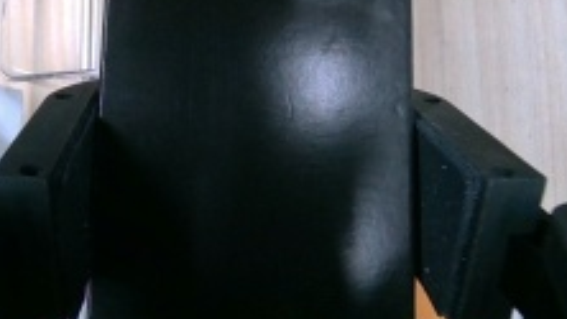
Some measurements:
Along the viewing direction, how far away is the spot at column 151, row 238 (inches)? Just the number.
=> 3.4
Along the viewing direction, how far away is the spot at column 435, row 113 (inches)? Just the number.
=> 3.8
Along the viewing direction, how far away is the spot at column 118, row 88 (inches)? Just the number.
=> 3.5
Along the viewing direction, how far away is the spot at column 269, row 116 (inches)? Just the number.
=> 3.6
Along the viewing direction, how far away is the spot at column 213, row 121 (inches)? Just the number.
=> 3.5
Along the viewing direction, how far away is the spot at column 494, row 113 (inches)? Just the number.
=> 10.6
